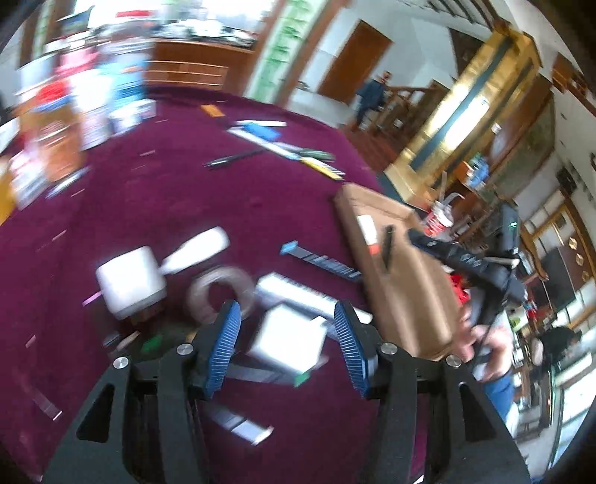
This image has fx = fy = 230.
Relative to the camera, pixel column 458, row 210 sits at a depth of 216 centimetres.
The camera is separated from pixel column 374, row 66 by 358 centimetres.
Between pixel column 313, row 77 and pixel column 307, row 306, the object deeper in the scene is pixel column 313, row 77.
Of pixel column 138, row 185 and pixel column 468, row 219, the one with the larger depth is pixel column 468, row 219.
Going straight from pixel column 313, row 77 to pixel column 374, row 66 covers 143 centimetres.
